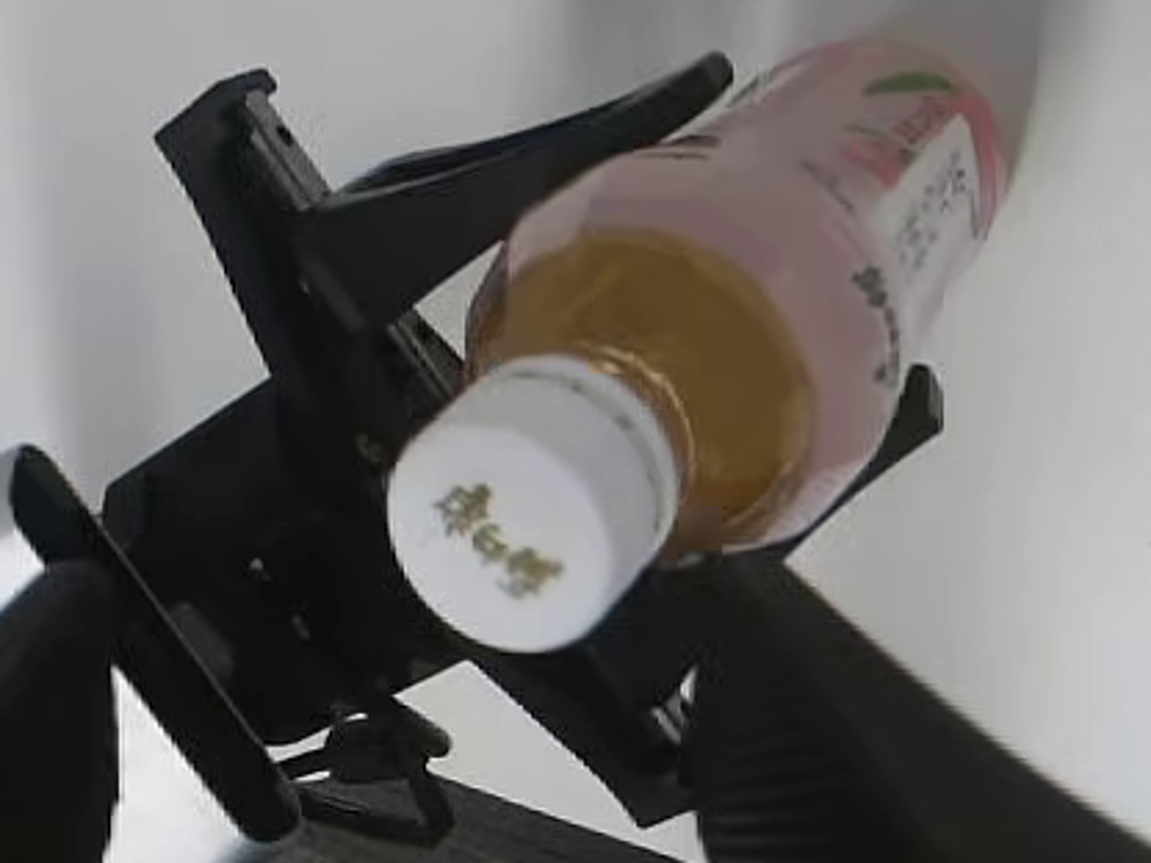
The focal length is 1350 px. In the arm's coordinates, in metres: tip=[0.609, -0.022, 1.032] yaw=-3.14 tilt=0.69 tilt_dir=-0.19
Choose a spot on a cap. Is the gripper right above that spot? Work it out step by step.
Cap: at (527, 507)
Going straight down, the gripper lands at: (489, 598)
Error right in the picture ~ 0.003 m
Error up in the picture ~ 0.010 m
Picture right, in the arm's axes = (cos(yaw), sin(yaw)) = (cos(-3.14), sin(-3.14)) = (-1.000, -0.002)
Picture up, in the arm's axes = (-sin(yaw), cos(yaw)) = (0.002, -1.000)
Move = error right * picture right + error up * picture up = 0.003 * (-1.000, -0.002) + 0.010 * (0.002, -1.000) = (-0.003, -0.010) m
Goal = tip + move = (0.609, -0.022) + (-0.003, -0.010) = (0.606, -0.032) m
Length of the move = sqrt((-0.003)**2 + (-0.010)**2) = 0.010 m
Lined up (within 0.02 m)? 0.010 < 0.02, so yes
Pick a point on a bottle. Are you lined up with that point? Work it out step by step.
Bottle: at (776, 294)
Going straight down, the gripper lands at: (489, 598)
Error right in the picture ~ 0.007 m
Error up in the picture ~ 0.022 m
Picture right, in the arm's axes = (cos(yaw), sin(yaw)) = (cos(-3.14), sin(-3.14)) = (-1.000, -0.002)
Picture up, in the arm's axes = (-sin(yaw), cos(yaw)) = (0.002, -1.000)
Move = error right * picture right + error up * picture up = 0.007 * (-1.000, -0.002) + 0.022 * (0.002, -1.000) = (-0.007, -0.022) m
Goal = tip + move = (0.609, -0.022) + (-0.007, -0.022) = (0.602, -0.044) m
Length of the move = sqrt((-0.007)**2 + (-0.022)**2) = 0.023 m
Lined up (within 0.02 m)? 0.023 >= 0.02, so no
